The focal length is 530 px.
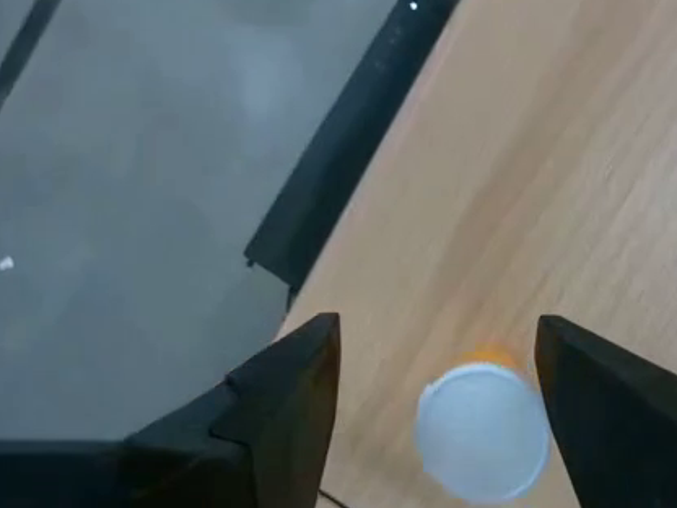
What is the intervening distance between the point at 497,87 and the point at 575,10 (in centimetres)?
3.4

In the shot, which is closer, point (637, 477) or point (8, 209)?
point (637, 477)

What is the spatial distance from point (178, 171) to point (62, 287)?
277 mm

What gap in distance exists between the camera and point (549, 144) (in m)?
0.154

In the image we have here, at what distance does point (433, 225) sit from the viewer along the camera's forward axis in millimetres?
162

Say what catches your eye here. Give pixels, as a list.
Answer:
- orange medicine bottle (482, 430)

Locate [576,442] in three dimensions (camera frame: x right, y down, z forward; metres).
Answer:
(0.040, 0.032, 0.084)

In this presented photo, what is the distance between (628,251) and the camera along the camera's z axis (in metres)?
0.144

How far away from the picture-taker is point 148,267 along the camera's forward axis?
89.2 cm

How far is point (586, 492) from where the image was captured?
0.266 ft

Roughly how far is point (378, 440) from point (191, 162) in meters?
0.787

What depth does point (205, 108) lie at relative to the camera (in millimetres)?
882

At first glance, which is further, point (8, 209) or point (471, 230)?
point (8, 209)

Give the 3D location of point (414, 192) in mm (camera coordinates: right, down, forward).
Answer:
(24, -19, 165)

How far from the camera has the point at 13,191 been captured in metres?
0.980

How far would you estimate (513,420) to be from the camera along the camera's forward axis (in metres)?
0.133

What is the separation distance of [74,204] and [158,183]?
16.0 centimetres

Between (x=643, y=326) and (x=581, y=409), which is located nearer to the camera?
(x=581, y=409)
